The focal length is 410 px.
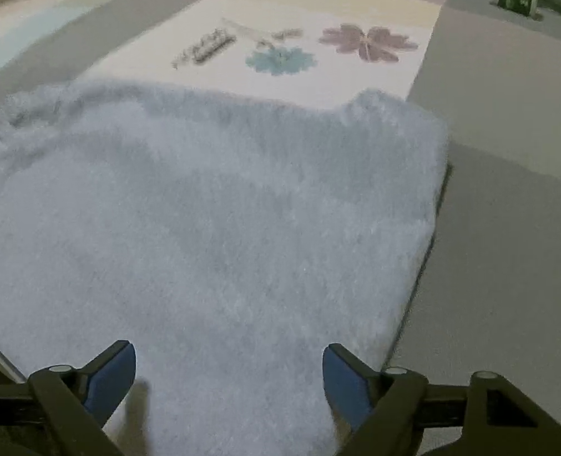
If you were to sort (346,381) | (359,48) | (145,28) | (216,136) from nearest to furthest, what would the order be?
(346,381), (216,136), (359,48), (145,28)

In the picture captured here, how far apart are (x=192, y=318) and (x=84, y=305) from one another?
59mm

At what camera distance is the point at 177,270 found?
8.48 inches

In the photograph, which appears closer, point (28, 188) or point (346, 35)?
point (28, 188)

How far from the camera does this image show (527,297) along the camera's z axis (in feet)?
0.677

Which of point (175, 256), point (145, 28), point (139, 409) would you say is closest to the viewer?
point (139, 409)

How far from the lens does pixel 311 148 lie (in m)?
0.274

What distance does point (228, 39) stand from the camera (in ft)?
1.477

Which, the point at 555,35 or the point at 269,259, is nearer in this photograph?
the point at 269,259

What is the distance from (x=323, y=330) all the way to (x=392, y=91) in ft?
0.805

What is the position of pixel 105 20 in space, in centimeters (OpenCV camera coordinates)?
(-26.7, -33.6, 55.7)

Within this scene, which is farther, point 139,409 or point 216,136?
point 216,136

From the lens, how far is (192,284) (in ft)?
0.696

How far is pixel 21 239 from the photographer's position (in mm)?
217

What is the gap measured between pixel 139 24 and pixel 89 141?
0.351m

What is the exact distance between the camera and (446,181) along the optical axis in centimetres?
26.9

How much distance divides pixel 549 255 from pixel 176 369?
0.232 meters

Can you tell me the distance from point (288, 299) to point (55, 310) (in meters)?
0.123

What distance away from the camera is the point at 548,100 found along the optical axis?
345mm

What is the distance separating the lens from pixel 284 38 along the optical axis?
0.442m

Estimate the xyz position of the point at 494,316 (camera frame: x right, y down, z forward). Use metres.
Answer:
(0.118, 0.046, 0.201)

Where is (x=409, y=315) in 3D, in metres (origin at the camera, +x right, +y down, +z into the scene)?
(0.068, 0.044, 0.204)

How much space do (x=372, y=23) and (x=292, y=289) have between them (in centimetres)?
40.4
